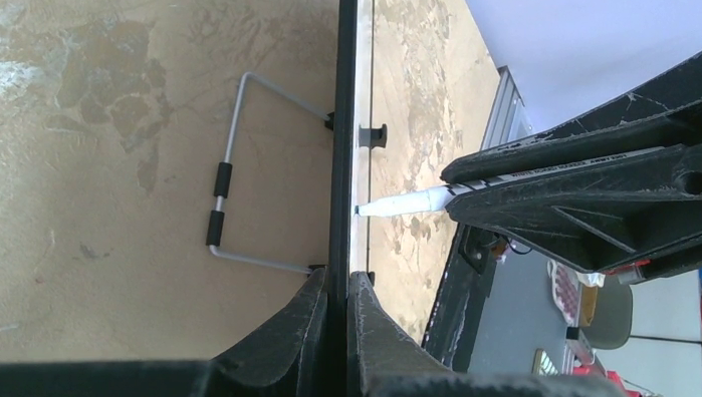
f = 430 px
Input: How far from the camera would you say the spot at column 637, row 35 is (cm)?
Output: 66.6 centimetres
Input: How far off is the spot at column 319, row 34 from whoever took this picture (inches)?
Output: 17.1 inches
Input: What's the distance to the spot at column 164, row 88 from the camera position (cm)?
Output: 30.8 centimetres
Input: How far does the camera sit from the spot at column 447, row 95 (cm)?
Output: 62.7 centimetres
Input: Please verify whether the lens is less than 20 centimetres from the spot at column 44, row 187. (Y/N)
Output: N
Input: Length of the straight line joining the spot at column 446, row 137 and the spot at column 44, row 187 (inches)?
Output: 19.1 inches
